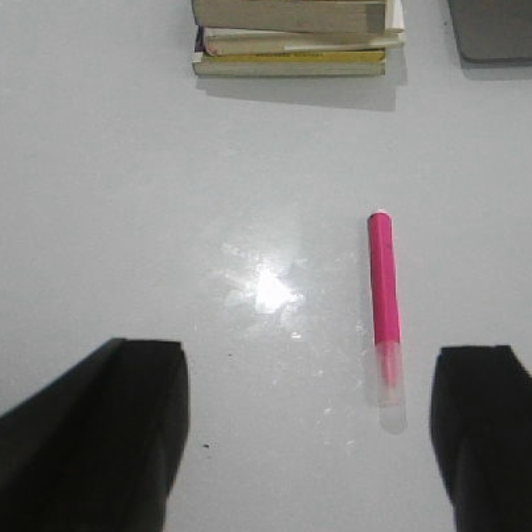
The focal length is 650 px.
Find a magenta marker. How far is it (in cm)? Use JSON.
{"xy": [380, 228], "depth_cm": 42.1}
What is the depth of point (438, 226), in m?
0.440
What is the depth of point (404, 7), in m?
0.572
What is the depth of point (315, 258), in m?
0.428
